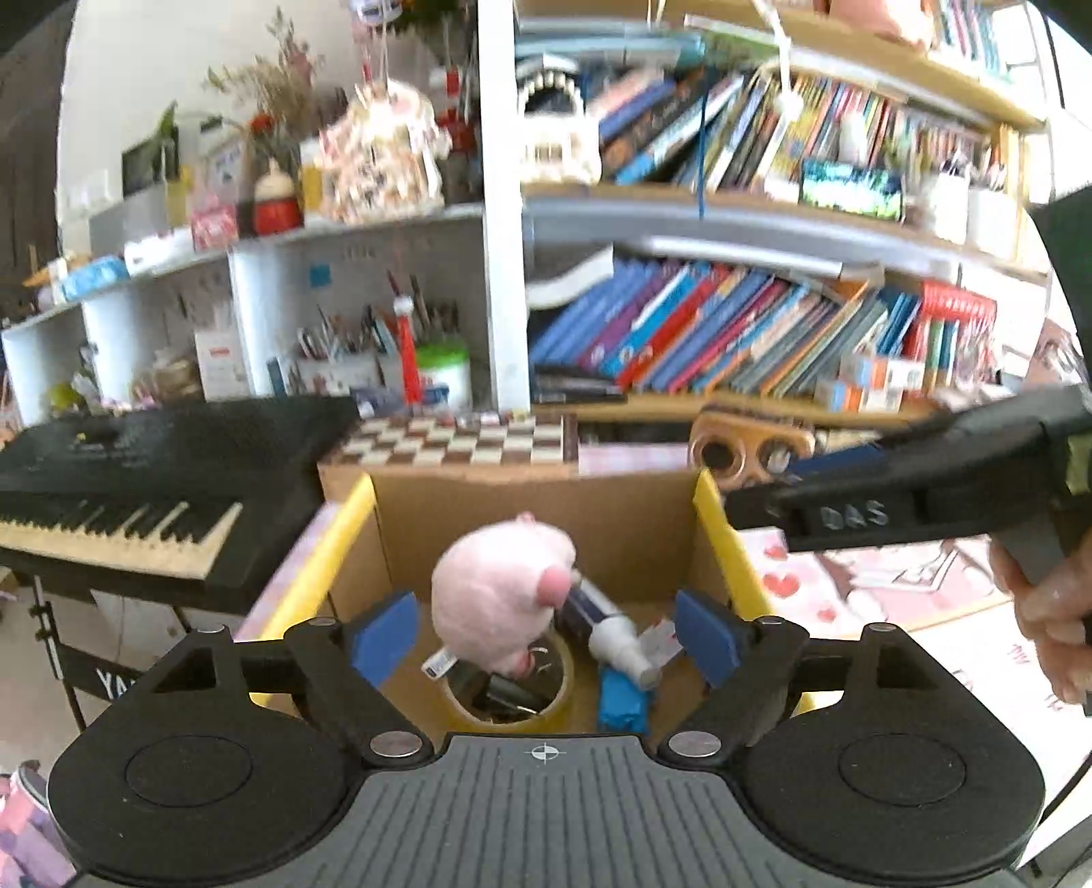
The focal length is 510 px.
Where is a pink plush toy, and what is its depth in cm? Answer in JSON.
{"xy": [502, 588], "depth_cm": 24.7}
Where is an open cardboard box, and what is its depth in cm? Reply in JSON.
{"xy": [540, 506], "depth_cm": 34.4}
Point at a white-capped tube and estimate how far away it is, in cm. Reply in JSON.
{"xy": [611, 632], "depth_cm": 30.3}
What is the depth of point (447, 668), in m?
0.278
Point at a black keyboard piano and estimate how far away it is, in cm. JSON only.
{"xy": [137, 492], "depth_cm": 50.0}
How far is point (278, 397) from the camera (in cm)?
65.1
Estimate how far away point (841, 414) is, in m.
0.655
